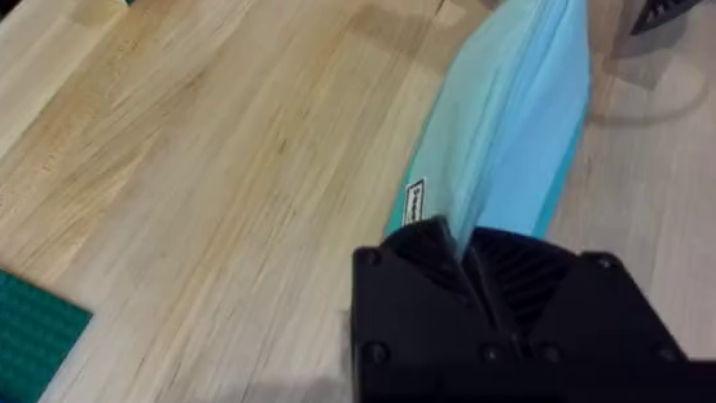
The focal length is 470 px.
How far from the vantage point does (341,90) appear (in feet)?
1.090

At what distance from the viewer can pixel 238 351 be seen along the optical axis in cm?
25.9

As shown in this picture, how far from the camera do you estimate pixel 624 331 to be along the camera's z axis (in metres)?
0.107

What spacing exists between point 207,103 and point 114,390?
0.190 meters

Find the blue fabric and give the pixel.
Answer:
(518, 99)

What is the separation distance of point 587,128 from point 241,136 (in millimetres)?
231

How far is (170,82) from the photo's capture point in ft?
1.107

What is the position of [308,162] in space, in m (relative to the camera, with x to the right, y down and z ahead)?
(-0.032, -0.026, 0.308)

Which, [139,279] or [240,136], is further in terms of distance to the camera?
[240,136]

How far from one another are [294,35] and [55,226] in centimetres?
21.0

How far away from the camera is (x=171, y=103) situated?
0.330 m

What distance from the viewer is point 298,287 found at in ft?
0.898

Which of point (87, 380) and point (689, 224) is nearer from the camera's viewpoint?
point (87, 380)

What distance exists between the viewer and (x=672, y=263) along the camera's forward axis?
27.7 cm

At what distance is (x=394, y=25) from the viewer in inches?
14.07

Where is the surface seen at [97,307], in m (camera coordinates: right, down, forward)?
(-0.151, 0.062, 0.270)

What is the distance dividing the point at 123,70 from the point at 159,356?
21.1 cm

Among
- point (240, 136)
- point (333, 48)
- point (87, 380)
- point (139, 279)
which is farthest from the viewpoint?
point (333, 48)
